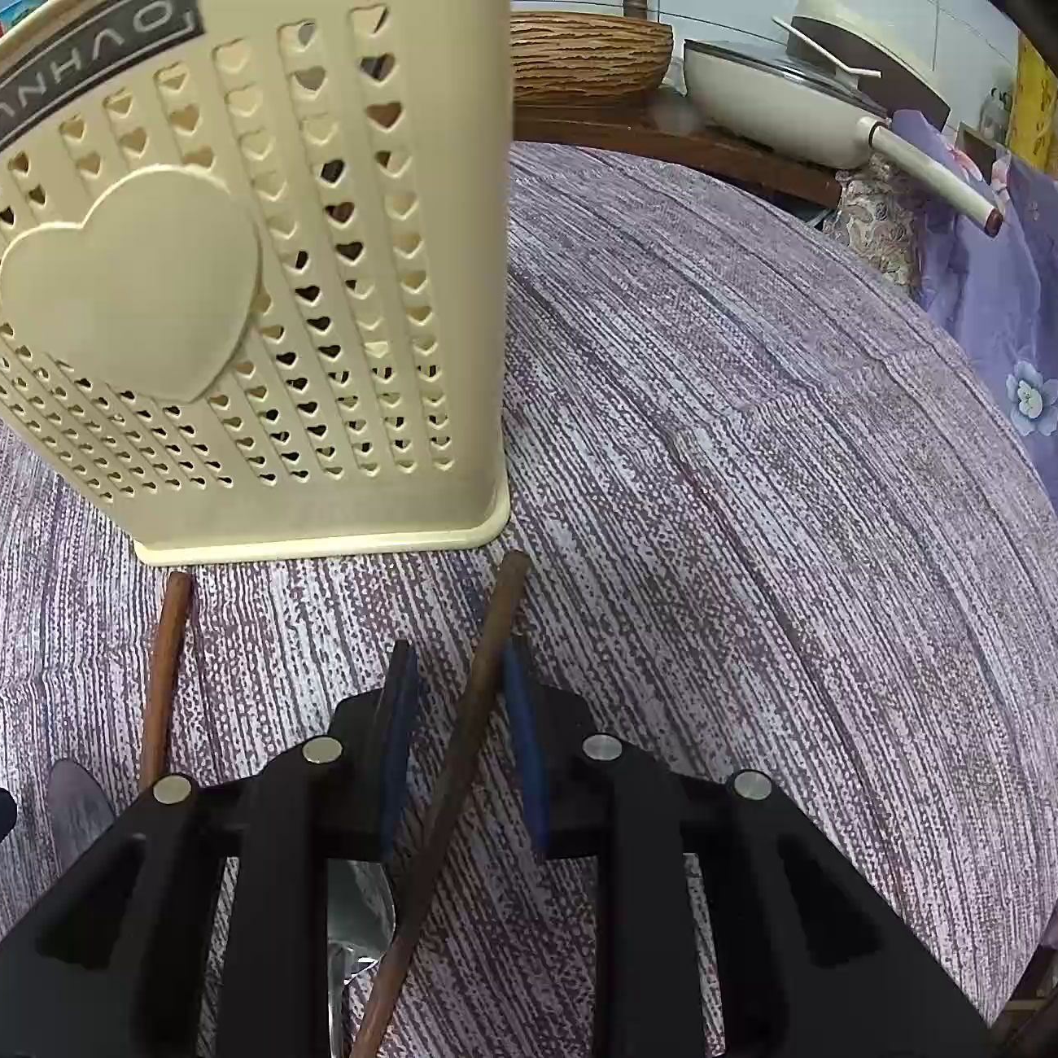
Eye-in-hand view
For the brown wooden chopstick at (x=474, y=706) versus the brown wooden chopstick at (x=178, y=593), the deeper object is the brown wooden chopstick at (x=178, y=593).
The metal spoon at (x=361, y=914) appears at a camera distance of 92 millimeters.
